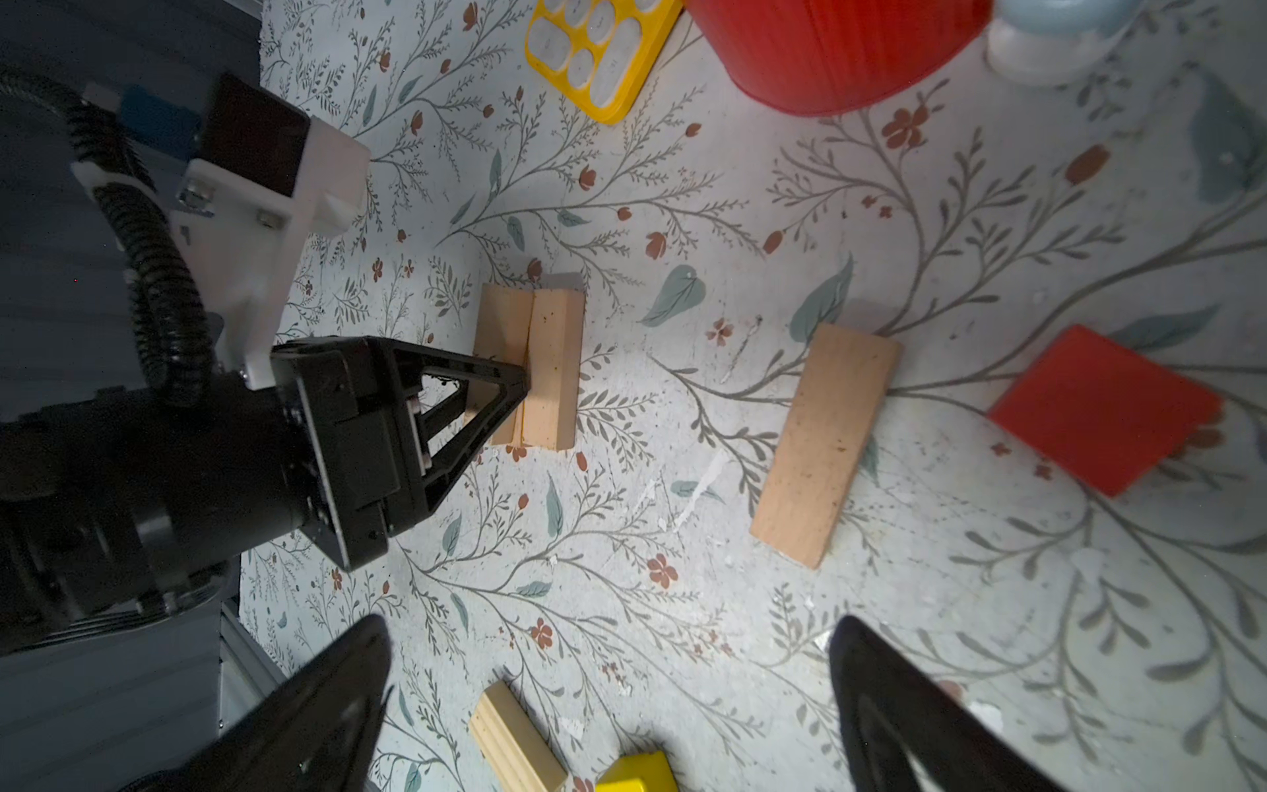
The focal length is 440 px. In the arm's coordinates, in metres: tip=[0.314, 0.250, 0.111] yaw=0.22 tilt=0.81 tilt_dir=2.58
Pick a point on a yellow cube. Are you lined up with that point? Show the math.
Yellow cube: at (644, 765)
Spot straight below the gripper: (758, 536)
Error right in the picture: about -0.049 m
Error up in the picture: about -0.096 m
Picture right, in the arm's axes = (cos(yaw), sin(yaw)) = (cos(0.22), sin(0.22)) = (0.976, 0.218)
Picture up, in the arm's axes = (-sin(yaw), cos(yaw)) = (-0.218, 0.976)
Move = error right * picture right + error up * picture up = -0.049 * (0.976, 0.218) + (-0.096) * (-0.218, 0.976) = (-0.027, -0.104) m
Target = tip + move = (0.314, 0.250) + (-0.027, -0.104) = (0.287, 0.146) m
Distance to move = sqrt((-0.027)^2 + (-0.104)^2) = 0.107 m
Lined up (within 0.02 m)? 0.107 >= 0.02, so no
